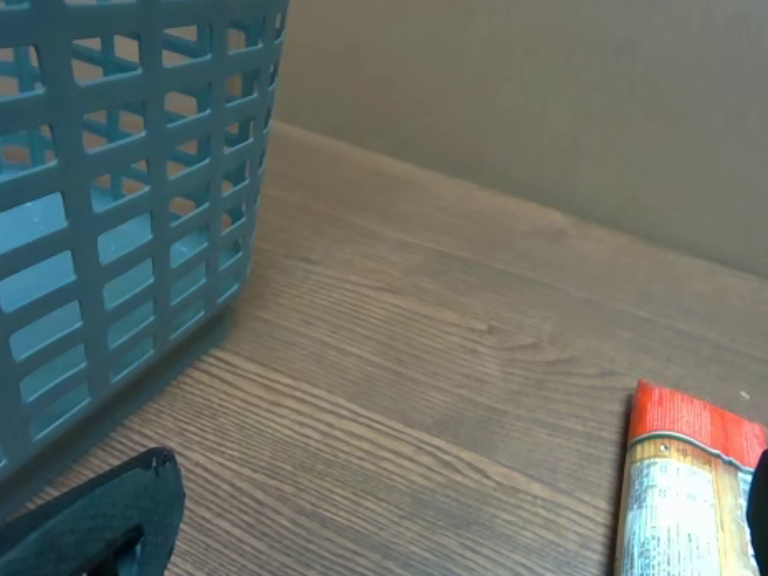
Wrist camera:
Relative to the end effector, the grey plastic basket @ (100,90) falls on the left.
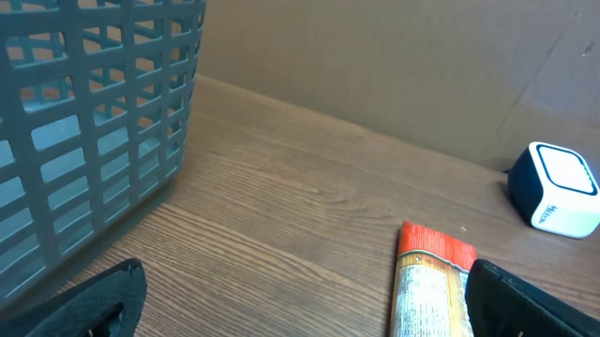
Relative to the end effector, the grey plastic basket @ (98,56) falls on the left.
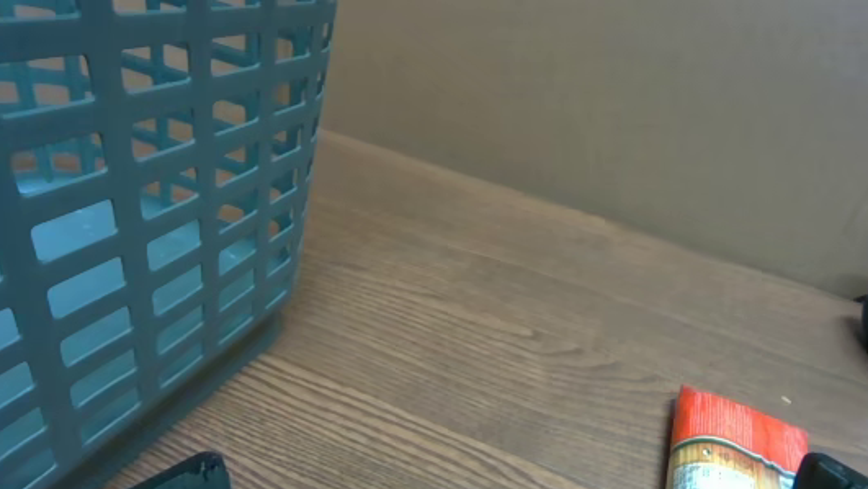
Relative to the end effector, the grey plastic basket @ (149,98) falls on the left.
